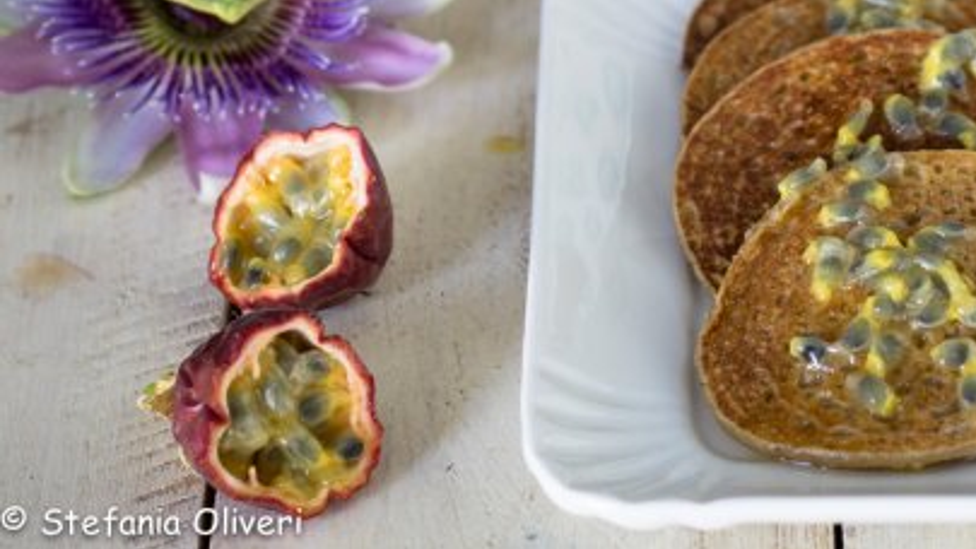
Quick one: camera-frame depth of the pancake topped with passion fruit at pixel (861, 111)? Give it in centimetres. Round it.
About 68 cm.
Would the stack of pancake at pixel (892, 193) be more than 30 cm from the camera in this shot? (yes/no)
Yes.
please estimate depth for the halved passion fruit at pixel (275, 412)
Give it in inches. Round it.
About 26 in.
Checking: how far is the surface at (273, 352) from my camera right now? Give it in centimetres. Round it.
About 66 cm.
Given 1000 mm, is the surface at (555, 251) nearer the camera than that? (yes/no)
Yes.
